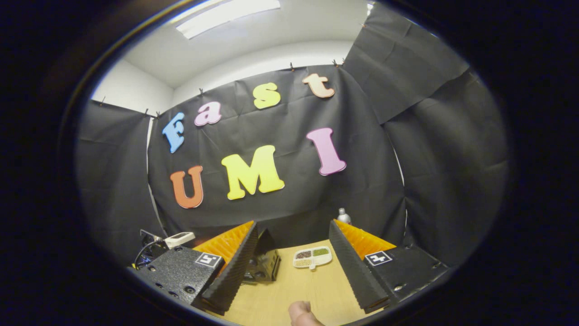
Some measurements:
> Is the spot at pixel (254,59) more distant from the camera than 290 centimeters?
no
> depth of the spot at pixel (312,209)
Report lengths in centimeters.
approx. 79.4 centimeters
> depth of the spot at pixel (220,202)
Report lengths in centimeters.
approx. 81.5 centimeters
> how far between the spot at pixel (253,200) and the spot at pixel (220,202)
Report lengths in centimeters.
approx. 22.7 centimeters
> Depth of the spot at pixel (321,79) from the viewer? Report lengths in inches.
approx. 39.8 inches
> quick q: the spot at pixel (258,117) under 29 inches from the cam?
no
